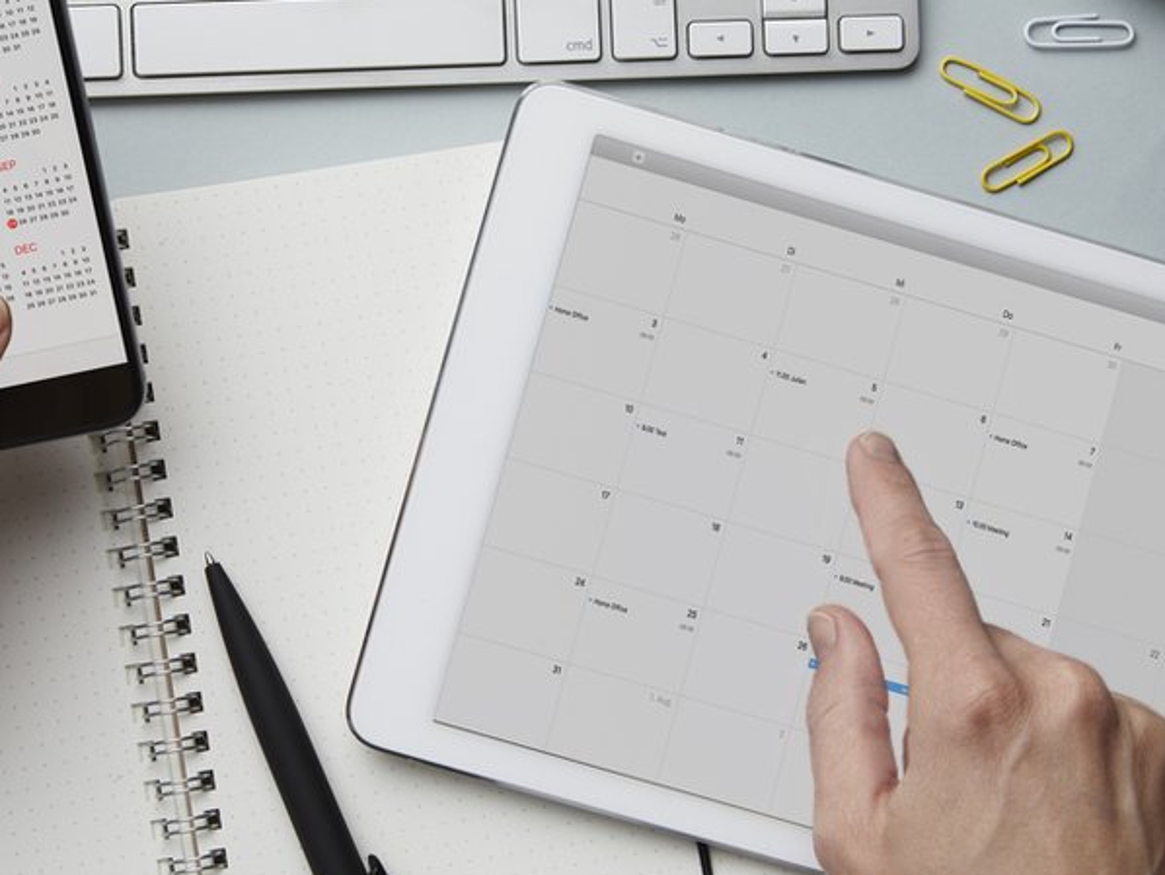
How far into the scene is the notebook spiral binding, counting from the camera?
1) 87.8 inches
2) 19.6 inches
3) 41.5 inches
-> 2) 19.6 inches
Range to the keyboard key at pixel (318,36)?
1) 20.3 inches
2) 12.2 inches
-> 1) 20.3 inches
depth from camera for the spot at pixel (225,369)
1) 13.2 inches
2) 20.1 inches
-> 2) 20.1 inches
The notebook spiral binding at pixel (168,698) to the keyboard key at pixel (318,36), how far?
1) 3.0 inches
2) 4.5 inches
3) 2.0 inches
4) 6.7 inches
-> 4) 6.7 inches
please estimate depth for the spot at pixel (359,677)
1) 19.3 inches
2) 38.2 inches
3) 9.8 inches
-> 1) 19.3 inches
